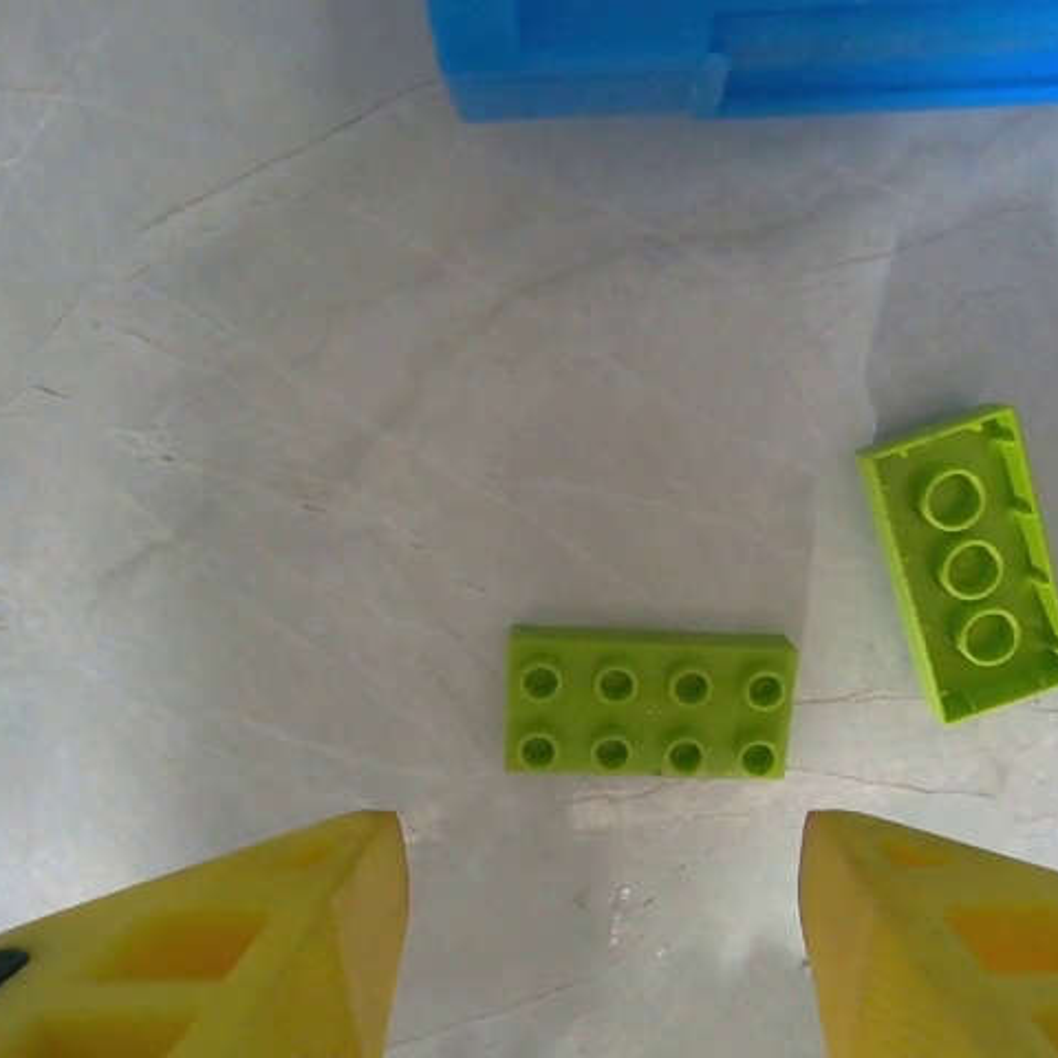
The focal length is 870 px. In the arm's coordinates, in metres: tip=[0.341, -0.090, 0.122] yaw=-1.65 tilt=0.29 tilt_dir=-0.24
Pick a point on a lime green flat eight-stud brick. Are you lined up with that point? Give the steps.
Lime green flat eight-stud brick: pixel (653, 702)
Spot straight below the gripper: (576, 612)
Offset right in the picture ≈ 0.017 m
Offset up in the picture ≈ -0.019 m
Picture right, in the arm's axes = (cos(yaw), sin(yaw)) = (cos(-1.65), sin(-1.65)) = (-0.079, -0.997)
Picture up, in the arm's axes = (-sin(yaw), cos(yaw)) = (0.997, -0.079)
Move = offset right × picture right + offset up × picture up = 0.017 × (-0.079, -0.997) + (-0.019) × (0.997, -0.079) = (-0.020, -0.015) m
New position = tip + move = (0.341, -0.090) + (-0.020, -0.015) = (0.321, -0.105) m
Distance to move = √((-0.020)² + (-0.015)²) = 0.025 m
Lined up (within 0.02 m)? 0.025 ≥ 0.02, so no
